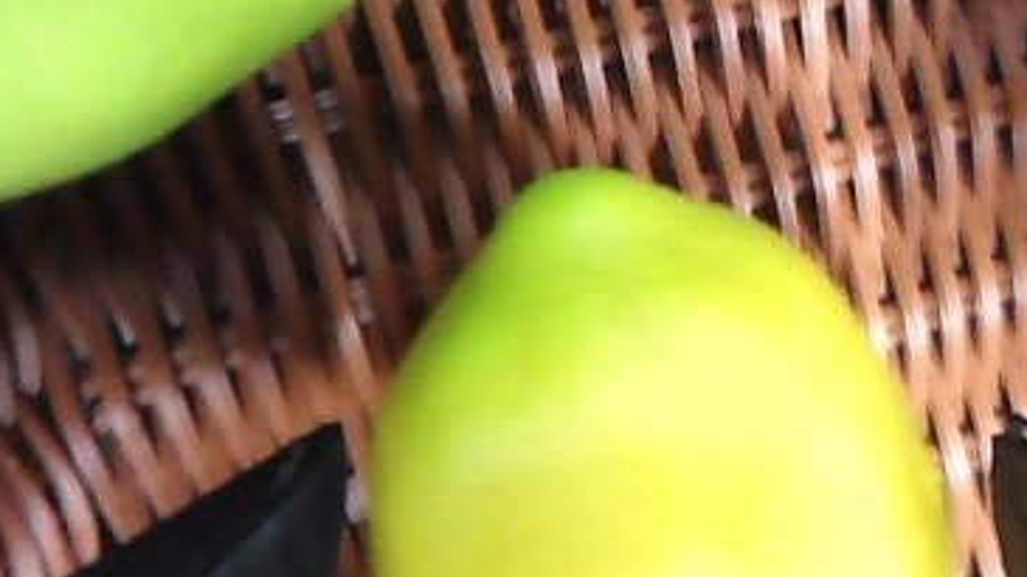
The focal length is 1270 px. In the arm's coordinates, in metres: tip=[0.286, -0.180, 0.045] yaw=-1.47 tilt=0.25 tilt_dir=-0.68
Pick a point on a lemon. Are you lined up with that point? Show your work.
Lemon: pixel (671, 569)
Where the gripper would land: (673, 462)
Gap right in the image: about -0.004 m
Gap up in the image: about -0.001 m
Image right, in the arm's axes = (cos(yaw), sin(yaw)) = (cos(-1.47), sin(-1.47)) = (0.101, -0.995)
Image up, in the arm's axes = (-sin(yaw), cos(yaw)) = (0.995, 0.101)
Move = gap right * image right + gap up * image up = -0.004 * (0.101, -0.995) + (-0.001) * (0.995, 0.101) = (-0.001, 0.004) m
Target = tip + move = (0.286, -0.180) + (-0.001, 0.004) = (0.285, -0.176) m
Distance to move = sqrt((-0.001)^2 + 0.004^2) = 0.004 m
Lined up (within 0.02 m)? 0.004 < 0.02, so yes
